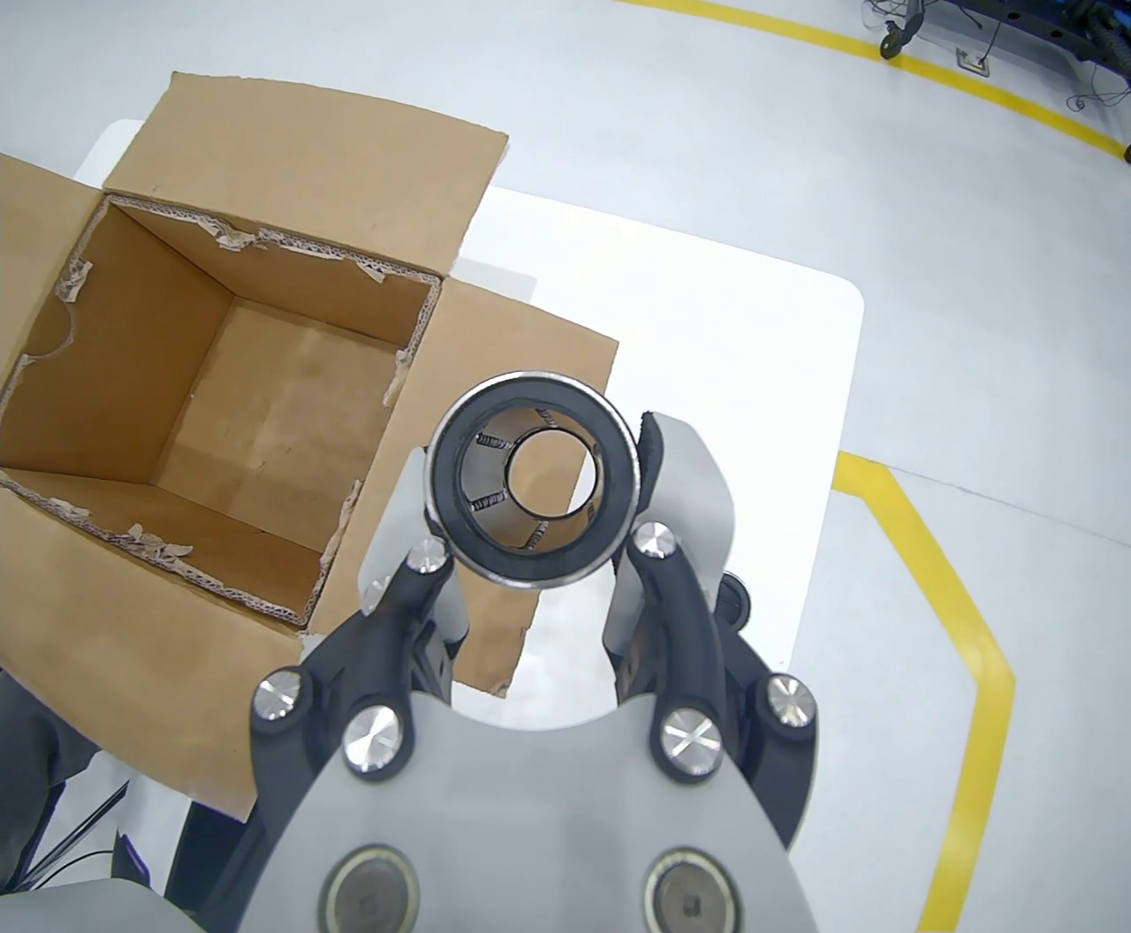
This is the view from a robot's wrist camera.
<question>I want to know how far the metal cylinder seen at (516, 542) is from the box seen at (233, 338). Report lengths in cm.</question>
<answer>Just about 49.0 cm.</answer>
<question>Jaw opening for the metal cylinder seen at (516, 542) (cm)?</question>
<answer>Something like 4.9 cm.</answer>
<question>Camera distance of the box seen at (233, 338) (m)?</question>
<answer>Maybe 0.440 m.</answer>
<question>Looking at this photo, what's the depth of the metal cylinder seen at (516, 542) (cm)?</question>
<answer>Depth: 10.1 cm.</answer>
